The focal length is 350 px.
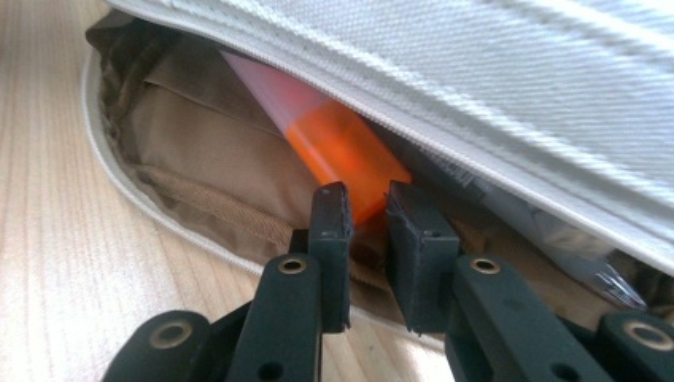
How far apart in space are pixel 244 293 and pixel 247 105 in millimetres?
71

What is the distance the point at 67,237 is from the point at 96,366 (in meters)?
0.047

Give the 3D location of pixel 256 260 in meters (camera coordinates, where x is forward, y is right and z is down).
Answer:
(0.115, -0.026, 0.023)

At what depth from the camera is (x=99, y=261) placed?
0.394 ft

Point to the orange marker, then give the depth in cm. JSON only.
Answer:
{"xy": [345, 155], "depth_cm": 9.9}

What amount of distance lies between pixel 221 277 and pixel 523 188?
0.316 ft

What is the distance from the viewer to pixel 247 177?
126 millimetres

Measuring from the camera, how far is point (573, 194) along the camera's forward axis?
6.6cm

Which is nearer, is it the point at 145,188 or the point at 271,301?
the point at 271,301

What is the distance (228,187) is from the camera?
124 millimetres

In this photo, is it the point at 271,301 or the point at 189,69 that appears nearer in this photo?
the point at 271,301

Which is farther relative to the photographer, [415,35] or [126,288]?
[126,288]

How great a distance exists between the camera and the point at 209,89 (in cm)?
13.7

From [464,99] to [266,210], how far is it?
0.078 meters

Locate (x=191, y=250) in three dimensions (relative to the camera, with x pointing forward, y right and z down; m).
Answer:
(0.122, -0.051, 0.021)

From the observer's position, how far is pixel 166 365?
48mm

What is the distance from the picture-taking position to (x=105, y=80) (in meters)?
0.128

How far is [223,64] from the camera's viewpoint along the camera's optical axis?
14.1 centimetres
